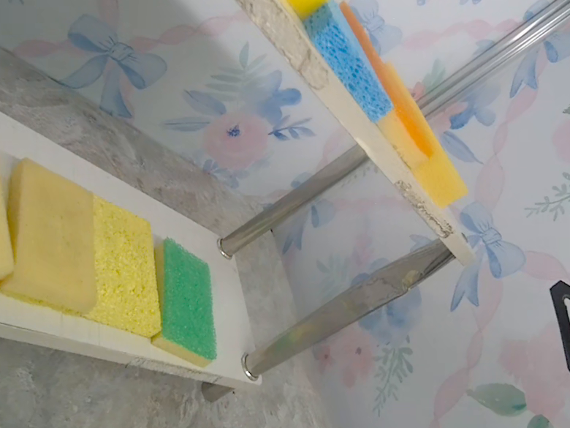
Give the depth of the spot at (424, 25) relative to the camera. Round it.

85 centimeters

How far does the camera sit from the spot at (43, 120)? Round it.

61 centimeters

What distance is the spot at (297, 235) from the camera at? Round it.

110 centimeters

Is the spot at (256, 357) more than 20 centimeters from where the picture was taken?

yes

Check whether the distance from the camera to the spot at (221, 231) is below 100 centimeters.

yes

